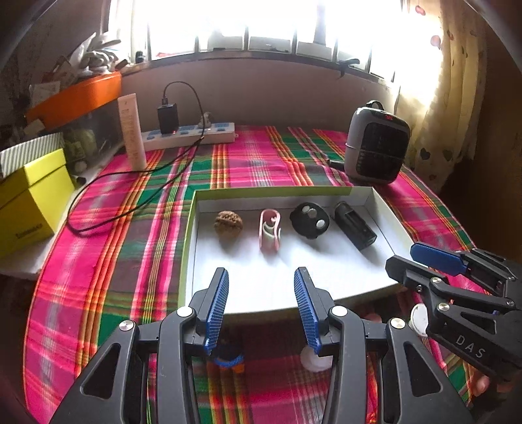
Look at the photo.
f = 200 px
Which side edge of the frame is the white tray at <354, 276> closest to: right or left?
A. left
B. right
B.

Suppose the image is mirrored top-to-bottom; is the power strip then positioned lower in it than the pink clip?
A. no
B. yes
B.

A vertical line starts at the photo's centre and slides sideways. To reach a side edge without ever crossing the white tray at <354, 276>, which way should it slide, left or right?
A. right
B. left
B.

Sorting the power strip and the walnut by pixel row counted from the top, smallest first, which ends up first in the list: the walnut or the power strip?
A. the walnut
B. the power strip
B.

